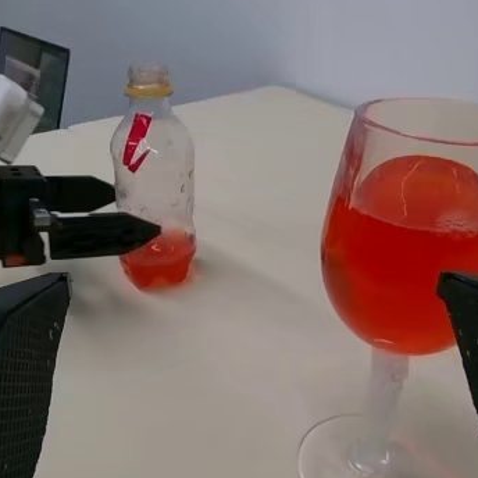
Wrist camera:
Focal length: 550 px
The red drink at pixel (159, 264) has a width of 2 inches.
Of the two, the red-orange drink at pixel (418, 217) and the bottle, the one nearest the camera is the red-orange drink.
